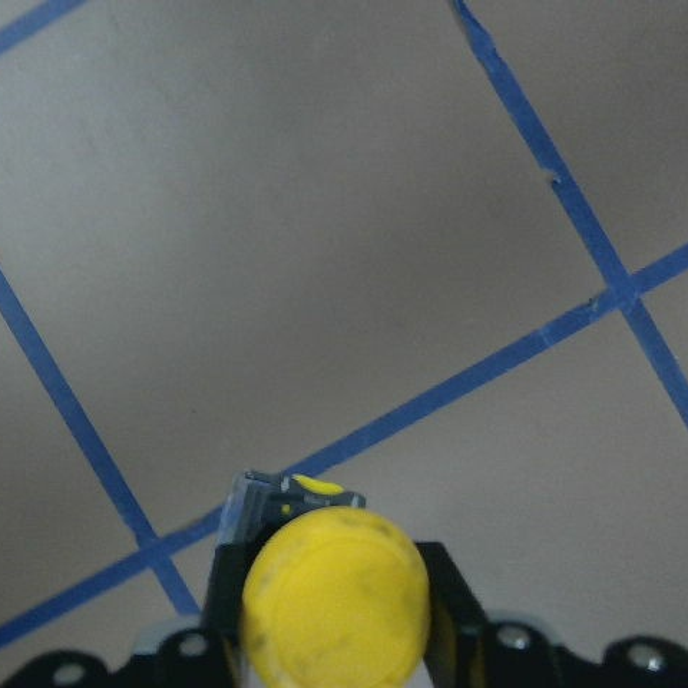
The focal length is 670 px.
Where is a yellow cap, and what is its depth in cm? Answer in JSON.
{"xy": [337, 601], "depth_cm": 13.1}
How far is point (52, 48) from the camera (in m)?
0.302
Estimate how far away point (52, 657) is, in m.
0.106
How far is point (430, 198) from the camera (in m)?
0.296
